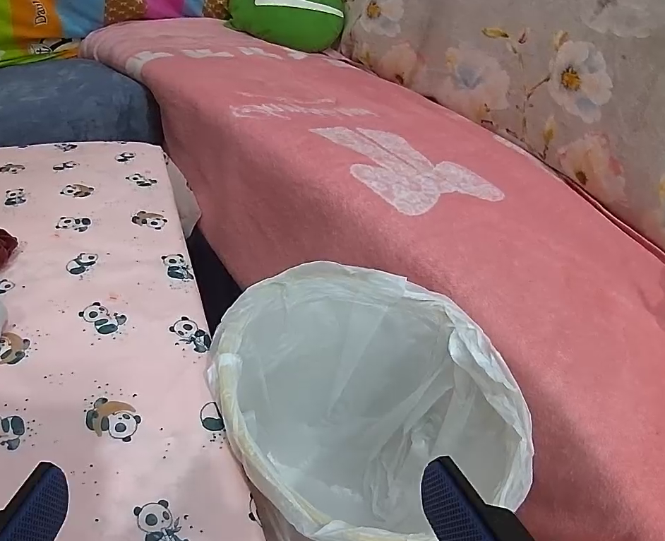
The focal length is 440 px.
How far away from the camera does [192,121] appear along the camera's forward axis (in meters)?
0.67

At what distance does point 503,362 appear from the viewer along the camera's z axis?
0.36m

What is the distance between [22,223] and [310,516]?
14.69 inches

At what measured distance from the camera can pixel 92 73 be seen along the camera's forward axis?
0.81 metres

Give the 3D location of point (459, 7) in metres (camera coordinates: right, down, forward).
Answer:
(0.346, -0.663, 0.924)

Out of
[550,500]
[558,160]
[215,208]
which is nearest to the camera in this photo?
[550,500]

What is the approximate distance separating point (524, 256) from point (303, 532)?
0.43m

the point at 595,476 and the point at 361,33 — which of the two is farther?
the point at 361,33

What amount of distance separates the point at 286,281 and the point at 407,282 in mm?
123

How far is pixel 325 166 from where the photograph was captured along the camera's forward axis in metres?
0.52

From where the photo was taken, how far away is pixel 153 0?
98.1 cm

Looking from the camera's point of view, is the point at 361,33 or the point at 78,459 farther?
the point at 361,33

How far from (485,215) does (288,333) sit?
324 millimetres

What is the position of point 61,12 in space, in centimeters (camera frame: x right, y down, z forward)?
(-62.2, -69.9, 81.5)

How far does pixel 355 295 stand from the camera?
1.332 ft

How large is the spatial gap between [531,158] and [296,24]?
0.75 meters

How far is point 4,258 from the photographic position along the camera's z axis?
0.29 meters

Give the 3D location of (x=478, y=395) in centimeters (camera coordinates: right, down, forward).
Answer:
(13.1, 10.3, 36.0)

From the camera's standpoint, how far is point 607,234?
718 millimetres

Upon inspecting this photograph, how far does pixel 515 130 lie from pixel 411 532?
0.93 m

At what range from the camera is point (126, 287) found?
32.6 cm

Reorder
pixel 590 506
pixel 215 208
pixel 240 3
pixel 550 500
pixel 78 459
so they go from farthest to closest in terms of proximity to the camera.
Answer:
pixel 240 3
pixel 215 208
pixel 550 500
pixel 590 506
pixel 78 459

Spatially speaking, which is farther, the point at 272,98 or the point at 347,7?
the point at 347,7
